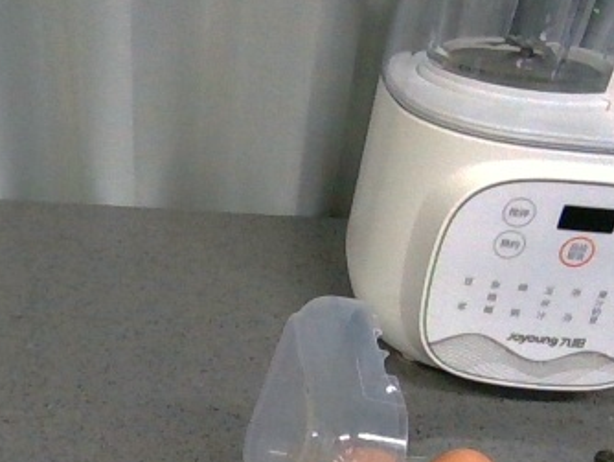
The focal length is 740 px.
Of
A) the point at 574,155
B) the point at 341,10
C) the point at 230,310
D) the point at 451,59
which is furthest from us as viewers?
the point at 341,10

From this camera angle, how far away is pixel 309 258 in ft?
2.12

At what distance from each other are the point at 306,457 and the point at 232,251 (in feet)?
1.37

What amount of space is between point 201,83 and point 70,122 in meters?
0.12

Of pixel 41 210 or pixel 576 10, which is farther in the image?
pixel 41 210

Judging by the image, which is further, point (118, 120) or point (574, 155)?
point (118, 120)

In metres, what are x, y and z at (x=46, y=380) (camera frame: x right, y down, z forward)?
(-0.162, 0.092, 0.435)

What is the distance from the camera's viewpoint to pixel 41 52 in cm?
62.7

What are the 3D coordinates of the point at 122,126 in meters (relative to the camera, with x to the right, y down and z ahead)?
(-0.162, -0.091, 0.641)

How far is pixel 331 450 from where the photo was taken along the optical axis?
22.6cm

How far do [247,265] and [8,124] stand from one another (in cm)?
25.2

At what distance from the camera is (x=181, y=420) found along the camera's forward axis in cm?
41.9

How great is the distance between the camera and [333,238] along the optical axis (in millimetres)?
694

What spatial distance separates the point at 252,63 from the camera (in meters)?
0.65

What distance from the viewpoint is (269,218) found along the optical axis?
0.72 m

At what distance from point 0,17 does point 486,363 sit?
1.546ft

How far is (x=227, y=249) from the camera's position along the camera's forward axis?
64.6 cm

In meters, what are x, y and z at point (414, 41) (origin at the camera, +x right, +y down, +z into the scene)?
(0.069, -0.123, 0.517)

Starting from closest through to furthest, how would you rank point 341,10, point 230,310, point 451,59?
point 451,59 < point 230,310 < point 341,10

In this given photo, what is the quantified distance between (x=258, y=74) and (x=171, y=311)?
235 mm

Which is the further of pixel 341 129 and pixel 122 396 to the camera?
pixel 341 129

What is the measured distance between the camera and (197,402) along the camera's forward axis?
0.44 metres

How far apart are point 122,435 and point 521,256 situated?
0.24 m
